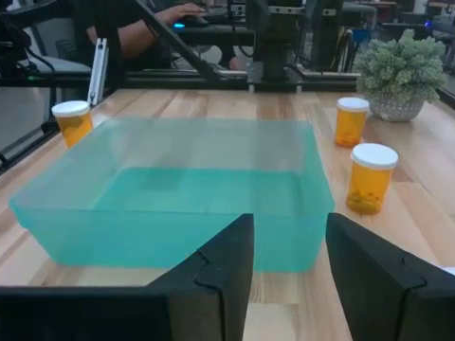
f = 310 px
how far forward along the gripper's axis is the white cap near (373, 155) relative to the finger tips
a) 47 mm b) 97 mm c) 198 mm
Answer:
c
Need the left-right offset of the white cap near (373, 155) wrt the fingertips.
a) right 99 mm b) left 99 mm
Answer:
a
